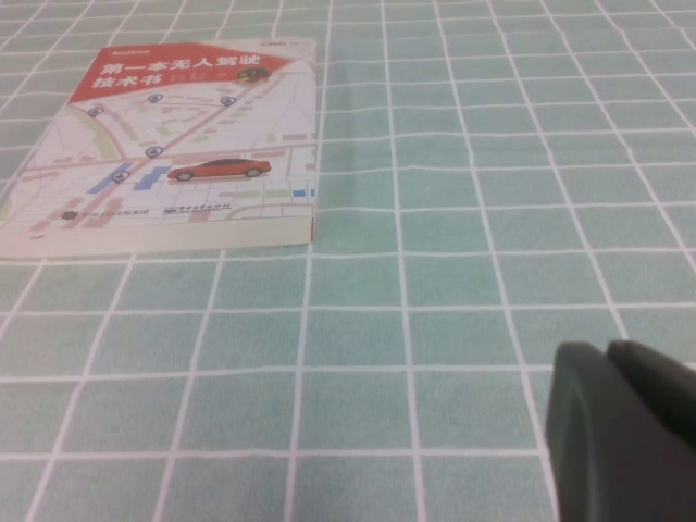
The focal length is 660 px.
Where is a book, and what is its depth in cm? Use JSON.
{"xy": [179, 147], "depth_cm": 42.9}
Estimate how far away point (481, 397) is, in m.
0.273
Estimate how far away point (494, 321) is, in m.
0.306
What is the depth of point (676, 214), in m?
0.361
